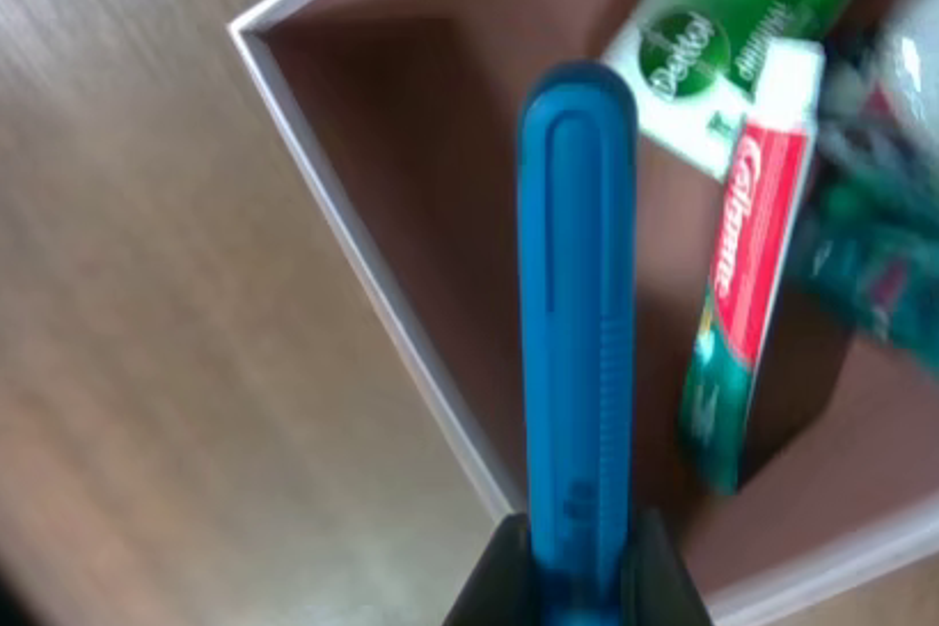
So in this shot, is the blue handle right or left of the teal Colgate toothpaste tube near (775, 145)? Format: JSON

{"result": "left"}

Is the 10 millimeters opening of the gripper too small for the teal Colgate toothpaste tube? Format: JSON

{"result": true}

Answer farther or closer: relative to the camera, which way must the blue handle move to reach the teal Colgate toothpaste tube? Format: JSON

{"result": "farther"}

